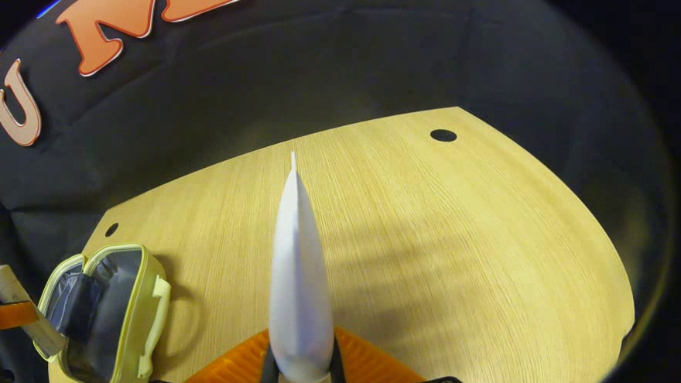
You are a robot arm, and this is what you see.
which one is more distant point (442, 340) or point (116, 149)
point (116, 149)
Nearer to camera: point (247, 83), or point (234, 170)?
point (247, 83)
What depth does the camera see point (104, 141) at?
approximately 37.4 cm
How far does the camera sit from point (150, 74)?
approximately 31.8 cm
